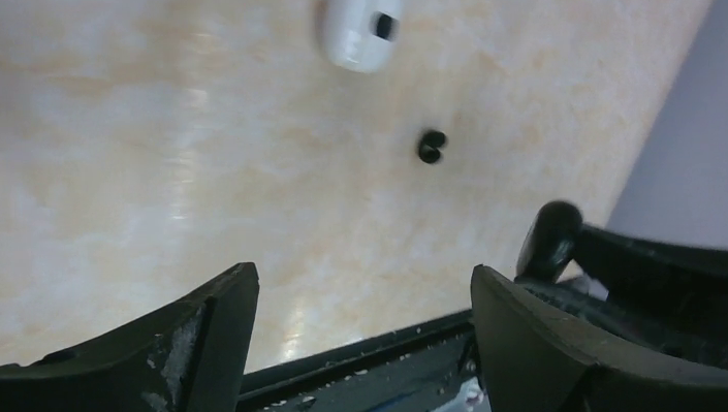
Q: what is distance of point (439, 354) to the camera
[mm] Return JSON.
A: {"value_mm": 520}
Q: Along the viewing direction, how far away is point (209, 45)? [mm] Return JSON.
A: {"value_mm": 212}
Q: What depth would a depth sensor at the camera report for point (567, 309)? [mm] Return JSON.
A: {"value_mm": 237}
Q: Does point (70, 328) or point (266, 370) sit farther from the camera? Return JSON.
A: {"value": "point (266, 370)"}
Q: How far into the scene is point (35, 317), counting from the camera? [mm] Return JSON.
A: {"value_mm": 207}
